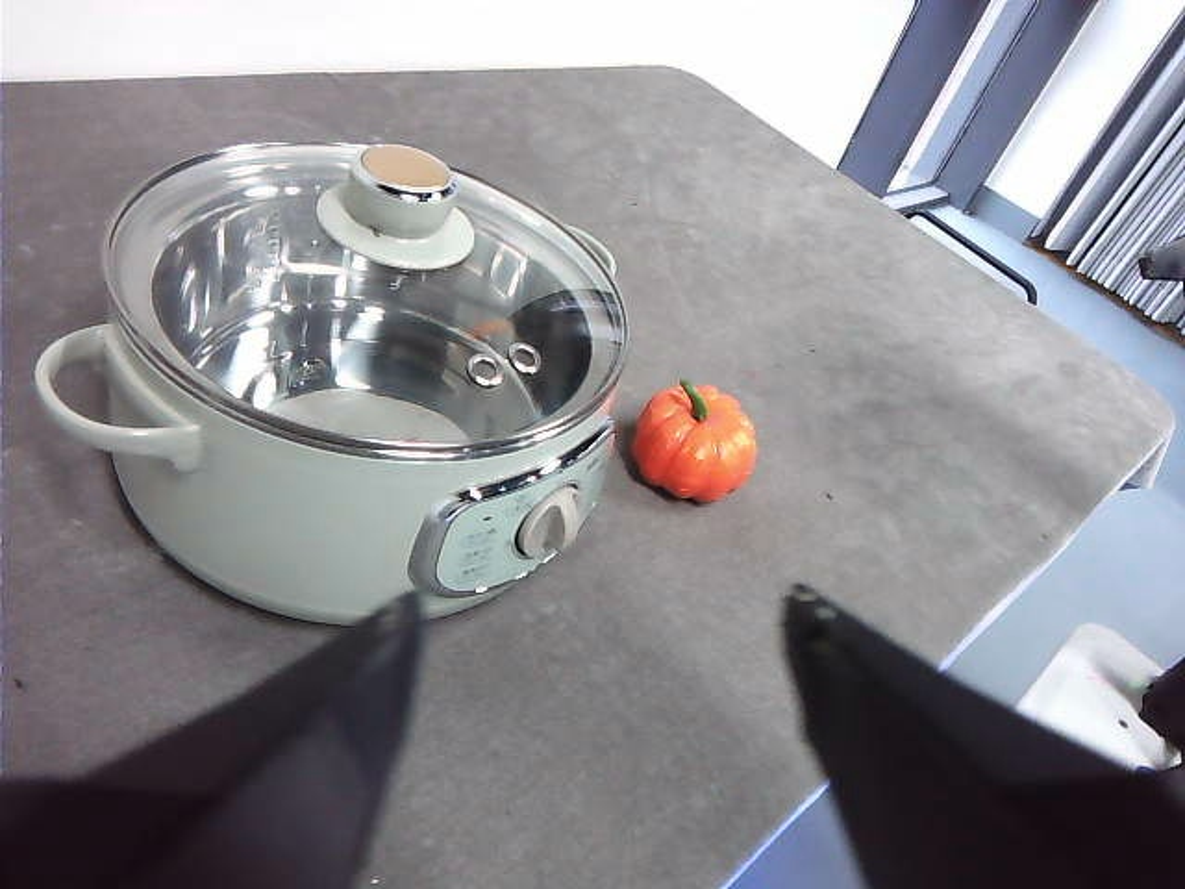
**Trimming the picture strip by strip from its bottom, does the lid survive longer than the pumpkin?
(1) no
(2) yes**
(2)

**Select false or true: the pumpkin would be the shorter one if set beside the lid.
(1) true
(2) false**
(1)

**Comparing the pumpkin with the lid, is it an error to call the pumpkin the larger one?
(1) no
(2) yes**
(2)

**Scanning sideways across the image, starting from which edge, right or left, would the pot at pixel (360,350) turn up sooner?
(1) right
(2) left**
(2)

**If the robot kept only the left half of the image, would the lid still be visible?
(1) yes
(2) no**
(1)

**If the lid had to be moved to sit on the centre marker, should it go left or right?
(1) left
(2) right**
(2)

